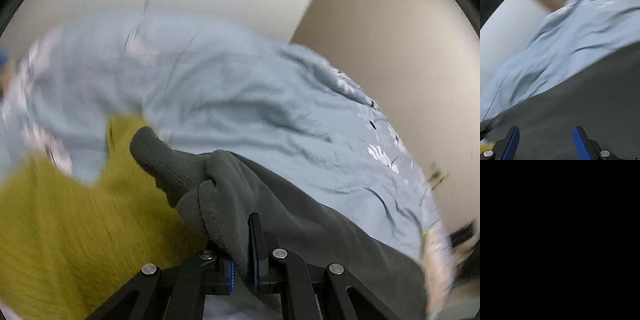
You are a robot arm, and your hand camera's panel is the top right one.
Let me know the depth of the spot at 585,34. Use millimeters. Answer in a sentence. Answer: The spot at 585,34 sits 317mm from the camera.
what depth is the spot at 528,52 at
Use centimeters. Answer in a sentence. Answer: From the lens, the spot at 528,52 is about 66.6cm away.
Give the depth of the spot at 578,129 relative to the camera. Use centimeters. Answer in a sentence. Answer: Measured from the camera, the spot at 578,129 is 10.8cm away.
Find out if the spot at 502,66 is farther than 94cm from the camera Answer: No
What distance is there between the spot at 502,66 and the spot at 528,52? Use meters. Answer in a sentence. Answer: A straight line from the spot at 502,66 to the spot at 528,52 would be 0.157m long.
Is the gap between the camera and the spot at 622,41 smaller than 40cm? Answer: Yes
